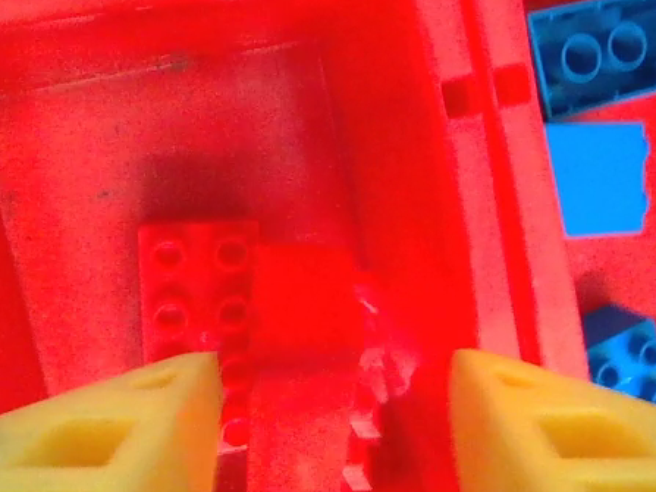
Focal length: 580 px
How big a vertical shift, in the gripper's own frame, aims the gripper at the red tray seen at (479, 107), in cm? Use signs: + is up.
3.6
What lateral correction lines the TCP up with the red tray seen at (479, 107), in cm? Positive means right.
2.6
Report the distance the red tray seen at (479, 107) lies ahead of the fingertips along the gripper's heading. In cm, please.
3.0
